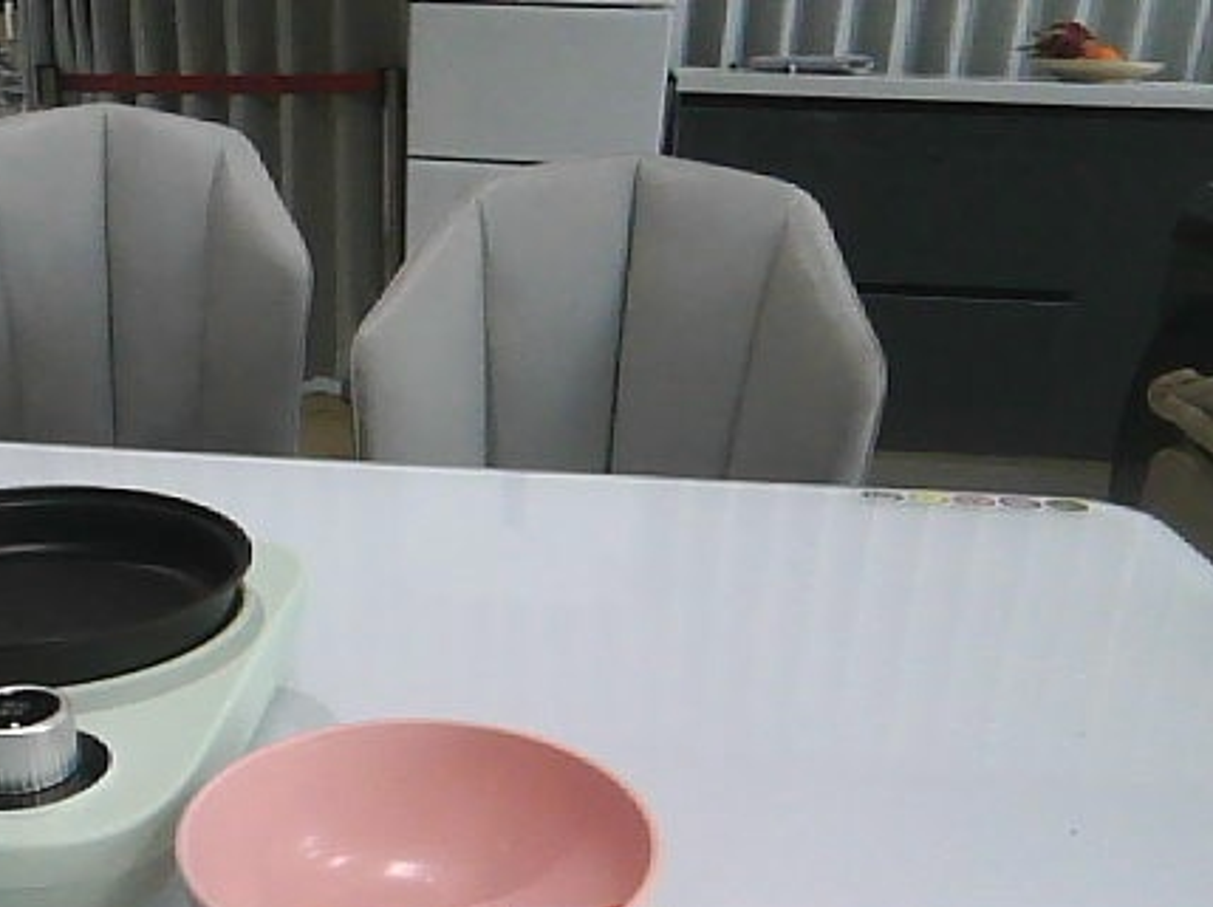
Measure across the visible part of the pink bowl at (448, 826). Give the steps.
Actual span ~ 12.9 cm
Edge pixels: (186, 874), (657, 843)
Span in pixels = sqrt((657 - 186)**2 + (874 - 843)**2) = 472 px
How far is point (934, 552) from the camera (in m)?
0.78
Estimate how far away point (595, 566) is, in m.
0.75
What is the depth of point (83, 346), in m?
1.78
